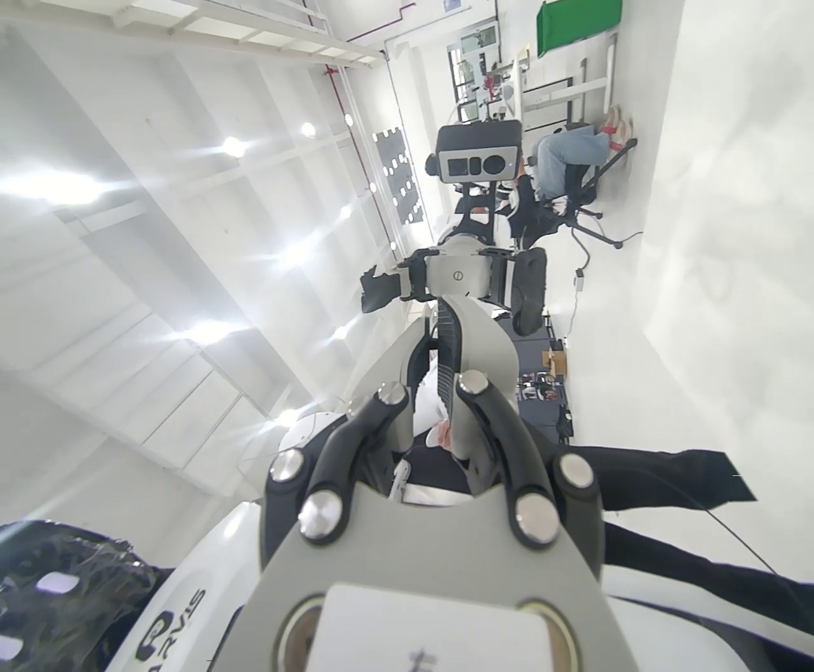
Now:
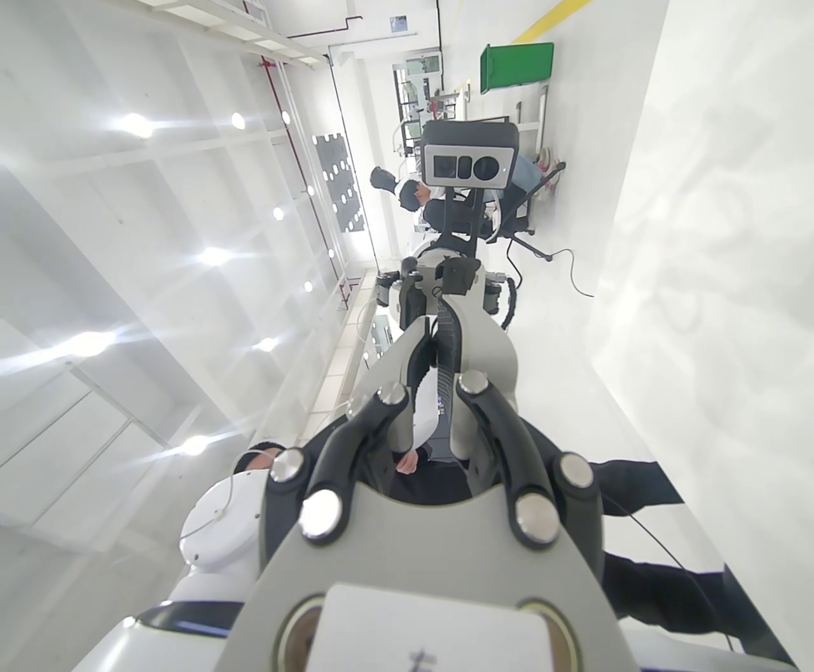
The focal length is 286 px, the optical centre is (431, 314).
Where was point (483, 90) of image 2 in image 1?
[540, 54]
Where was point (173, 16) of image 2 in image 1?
[253, 44]
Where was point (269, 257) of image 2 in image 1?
[339, 252]
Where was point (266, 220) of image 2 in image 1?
[336, 219]
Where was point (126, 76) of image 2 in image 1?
[221, 104]
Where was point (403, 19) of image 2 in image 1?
out of view
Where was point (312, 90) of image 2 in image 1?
[371, 88]
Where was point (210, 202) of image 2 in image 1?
[291, 208]
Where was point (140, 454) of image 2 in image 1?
[249, 422]
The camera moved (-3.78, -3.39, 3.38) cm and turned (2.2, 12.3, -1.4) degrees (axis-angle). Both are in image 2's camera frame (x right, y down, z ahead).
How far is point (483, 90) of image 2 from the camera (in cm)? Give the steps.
Match in image 1: (540, 54)
Lens distortion: small
Corrected for the turn = (540, 54) rotated by (-2.2, -12.3, 1.4) degrees = (477, 89)
Parallax in x = 477 − 483 = -6 px, too small to triangulate
Depth ≈ 204.0 cm
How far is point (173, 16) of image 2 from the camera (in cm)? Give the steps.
Match in image 1: (253, 44)
Lens distortion: small
Corrected for the turn = (253, 44) rotated by (-2.2, -12.3, 1.4) degrees = (171, 14)
Parallax in x = 171 − 173 = -2 px, too small to triangulate
Depth ≈ 358.0 cm
